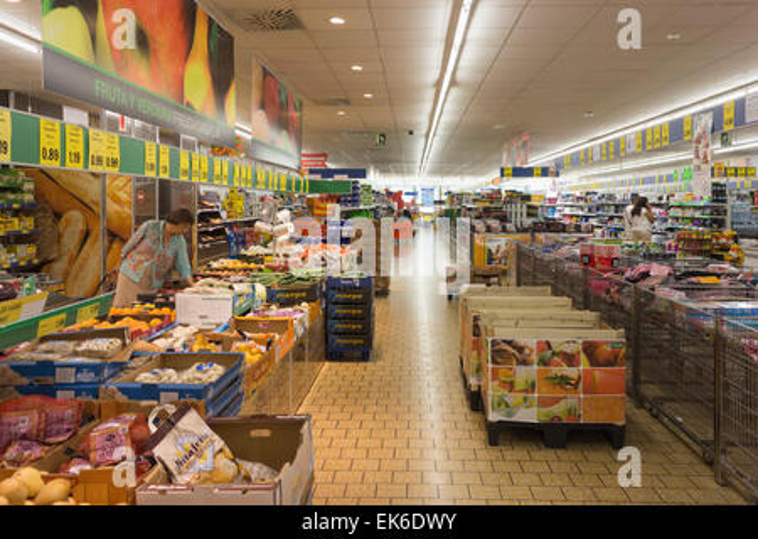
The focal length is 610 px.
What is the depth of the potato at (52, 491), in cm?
206.0
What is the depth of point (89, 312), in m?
5.057
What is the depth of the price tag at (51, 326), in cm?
441.4
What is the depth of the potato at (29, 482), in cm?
208.8
